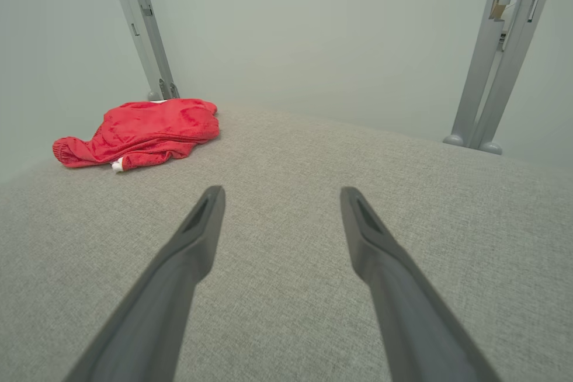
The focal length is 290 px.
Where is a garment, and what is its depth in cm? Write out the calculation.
Position in the image: (140, 131)
Endpoints: (52, 149), (218, 120)
Apparent size = √((218 - 52)² + (149 - 120)²) = 169 px
Actual size ≈ 23.2 cm
Depth = focal length × actual size / apparent size = 290 × 23.2 / 169 = 39.8 cm
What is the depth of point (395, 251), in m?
0.078
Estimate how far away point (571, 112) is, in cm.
47.8
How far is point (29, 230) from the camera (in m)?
0.309
